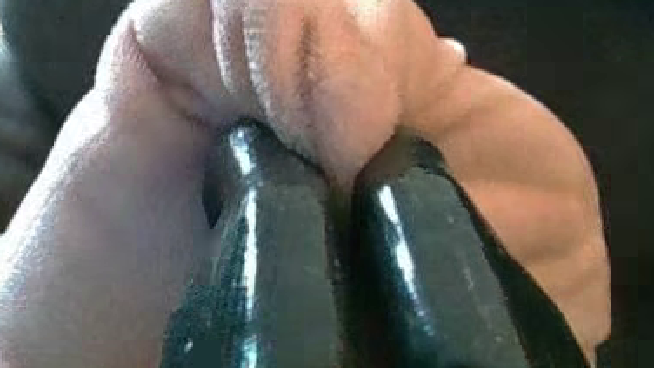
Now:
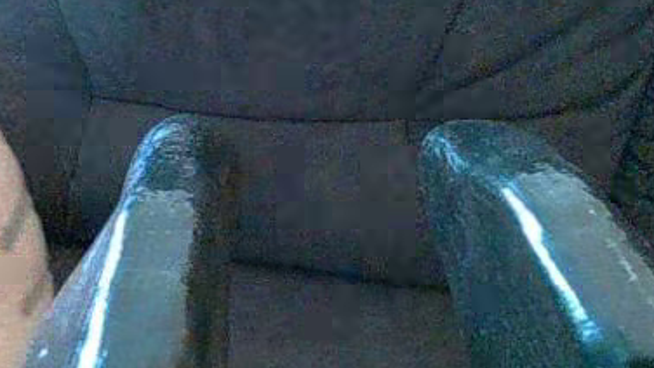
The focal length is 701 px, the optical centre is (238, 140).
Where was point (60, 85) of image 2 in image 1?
hidden
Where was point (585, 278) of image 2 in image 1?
on the gripper
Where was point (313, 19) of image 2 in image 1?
hidden
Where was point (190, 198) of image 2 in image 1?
on the gripper
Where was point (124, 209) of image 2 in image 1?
on the gripper
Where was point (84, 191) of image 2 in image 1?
hidden
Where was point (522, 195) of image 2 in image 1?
on the gripper
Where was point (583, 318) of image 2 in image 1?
on the gripper
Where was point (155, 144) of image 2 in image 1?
on the gripper
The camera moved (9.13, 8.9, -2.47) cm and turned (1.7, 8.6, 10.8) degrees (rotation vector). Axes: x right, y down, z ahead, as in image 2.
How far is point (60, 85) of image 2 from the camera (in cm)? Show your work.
In image 1: hidden, so can't triangulate
Estimated depth ≈ 46.6 cm
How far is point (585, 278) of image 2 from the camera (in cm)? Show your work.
In image 1: it moves with the camera, so can't triangulate
Estimated depth ≈ 6.0 cm
